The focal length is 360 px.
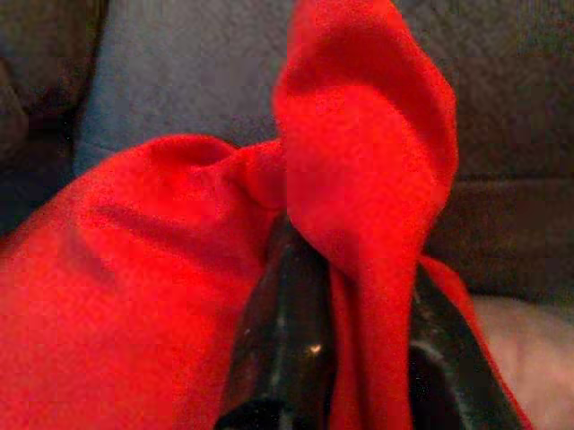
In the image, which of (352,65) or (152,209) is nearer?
(352,65)

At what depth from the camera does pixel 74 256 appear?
9.5 cm

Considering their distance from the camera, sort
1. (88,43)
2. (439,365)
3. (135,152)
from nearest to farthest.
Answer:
(439,365), (135,152), (88,43)

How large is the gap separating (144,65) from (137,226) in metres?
0.073

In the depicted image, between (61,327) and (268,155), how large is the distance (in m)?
0.064

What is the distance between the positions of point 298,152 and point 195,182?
0.154 feet

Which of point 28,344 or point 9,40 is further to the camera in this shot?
point 9,40

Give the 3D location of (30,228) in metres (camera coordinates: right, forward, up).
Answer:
(-0.089, 0.124, -0.007)

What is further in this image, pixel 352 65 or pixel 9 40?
pixel 9 40

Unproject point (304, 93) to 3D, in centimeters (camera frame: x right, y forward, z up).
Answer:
(0.3, 6.8, 2.2)

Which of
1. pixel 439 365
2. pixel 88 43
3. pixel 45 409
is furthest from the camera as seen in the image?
pixel 88 43

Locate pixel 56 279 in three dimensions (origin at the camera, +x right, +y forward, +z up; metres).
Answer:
(-0.061, 0.094, -0.019)

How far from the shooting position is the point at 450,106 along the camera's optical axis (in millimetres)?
67

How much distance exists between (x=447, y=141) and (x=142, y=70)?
11.7cm

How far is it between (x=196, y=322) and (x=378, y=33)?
0.234 ft

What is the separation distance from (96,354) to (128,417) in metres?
0.015

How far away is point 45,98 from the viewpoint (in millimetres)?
146

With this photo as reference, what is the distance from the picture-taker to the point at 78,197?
0.336 feet

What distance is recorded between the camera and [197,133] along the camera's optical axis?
0.404 ft

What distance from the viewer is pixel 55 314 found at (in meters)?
0.087

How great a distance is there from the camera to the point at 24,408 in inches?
3.06

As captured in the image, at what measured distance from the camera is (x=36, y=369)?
8.1cm

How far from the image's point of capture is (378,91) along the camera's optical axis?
65 mm
